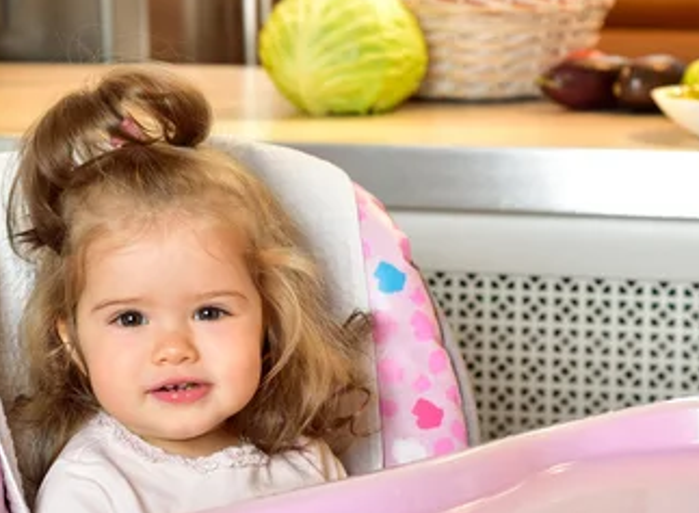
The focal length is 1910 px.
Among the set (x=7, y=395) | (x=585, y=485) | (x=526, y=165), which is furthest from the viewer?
(x=526, y=165)

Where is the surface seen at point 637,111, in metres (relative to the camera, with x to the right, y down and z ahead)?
(0.32, -0.16, 2.14)

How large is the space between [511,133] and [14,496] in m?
0.78

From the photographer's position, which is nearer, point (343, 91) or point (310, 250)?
point (310, 250)

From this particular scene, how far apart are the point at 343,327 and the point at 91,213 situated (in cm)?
22

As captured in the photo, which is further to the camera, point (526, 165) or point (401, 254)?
point (526, 165)

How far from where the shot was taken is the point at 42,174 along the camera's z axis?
1.47 metres

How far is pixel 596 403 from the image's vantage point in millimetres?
1903

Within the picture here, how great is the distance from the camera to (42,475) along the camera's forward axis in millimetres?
1462

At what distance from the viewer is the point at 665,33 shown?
3.99 meters

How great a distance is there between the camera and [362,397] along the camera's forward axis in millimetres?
1522

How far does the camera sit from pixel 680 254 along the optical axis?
1.81 meters

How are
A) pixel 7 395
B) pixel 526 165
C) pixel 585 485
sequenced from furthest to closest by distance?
pixel 526 165
pixel 7 395
pixel 585 485

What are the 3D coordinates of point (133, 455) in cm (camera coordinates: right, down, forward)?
(-16, 15, 144)

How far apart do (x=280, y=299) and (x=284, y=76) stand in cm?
64

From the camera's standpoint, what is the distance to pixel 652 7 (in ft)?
13.1

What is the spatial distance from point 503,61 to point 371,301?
728 millimetres

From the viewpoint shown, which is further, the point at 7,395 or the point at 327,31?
the point at 327,31

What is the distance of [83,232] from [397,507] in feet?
1.33

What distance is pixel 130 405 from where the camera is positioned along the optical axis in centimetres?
141

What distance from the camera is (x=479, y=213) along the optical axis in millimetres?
1858

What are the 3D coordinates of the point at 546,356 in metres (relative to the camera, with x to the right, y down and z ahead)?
(0.19, 0.10, 1.89)

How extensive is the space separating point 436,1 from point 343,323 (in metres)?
0.68
